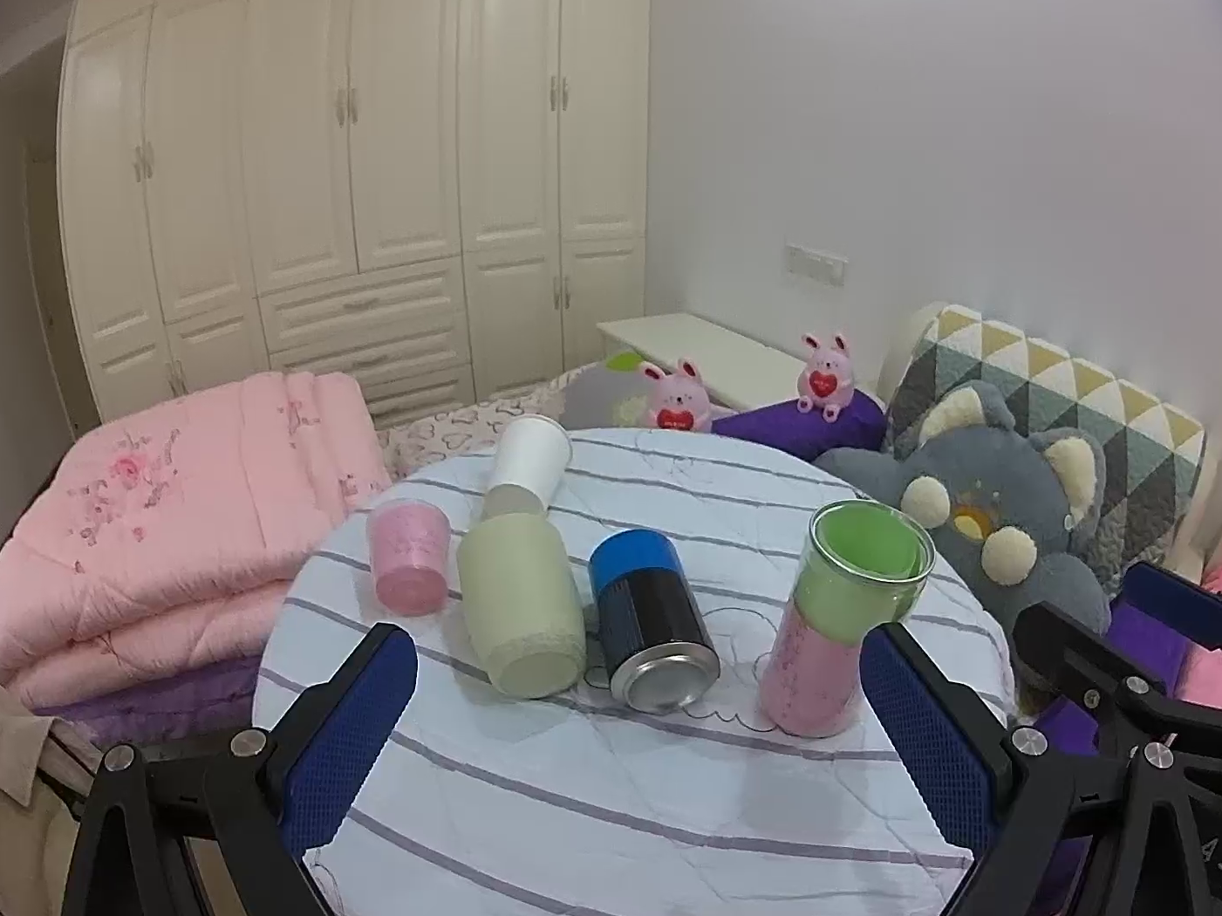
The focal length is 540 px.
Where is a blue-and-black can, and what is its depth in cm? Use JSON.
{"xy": [651, 624], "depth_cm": 29.4}
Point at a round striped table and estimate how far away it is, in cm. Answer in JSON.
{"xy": [612, 824], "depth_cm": 23.8}
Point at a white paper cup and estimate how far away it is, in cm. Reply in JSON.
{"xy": [529, 458], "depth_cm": 45.8}
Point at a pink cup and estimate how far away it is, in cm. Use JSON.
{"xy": [407, 558], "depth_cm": 35.0}
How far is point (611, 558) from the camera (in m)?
0.351
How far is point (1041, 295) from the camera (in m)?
0.873
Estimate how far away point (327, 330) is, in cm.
169.2
